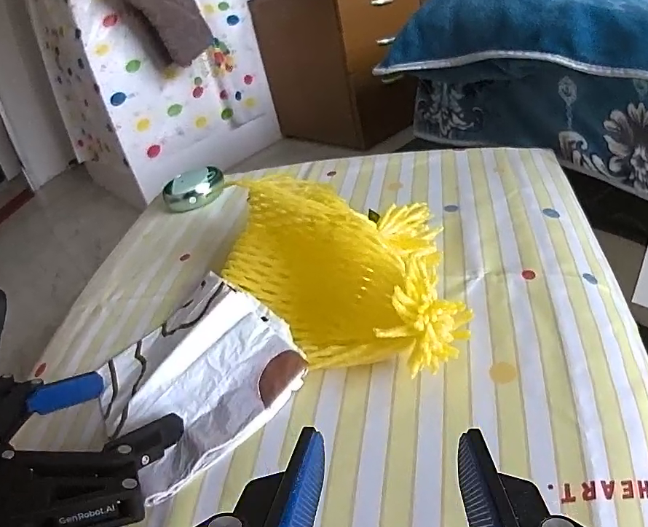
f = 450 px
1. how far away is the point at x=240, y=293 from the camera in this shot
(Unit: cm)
Maybe 25.8 cm.
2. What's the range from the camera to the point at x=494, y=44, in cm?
It's about 42.0 cm away.
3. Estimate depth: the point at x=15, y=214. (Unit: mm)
About 2302 mm from the camera.
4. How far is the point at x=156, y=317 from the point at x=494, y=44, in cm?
Best guess: 42.1 cm.
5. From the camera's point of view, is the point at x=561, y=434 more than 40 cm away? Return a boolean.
false
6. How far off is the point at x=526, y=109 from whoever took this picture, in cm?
It's about 49.4 cm away.
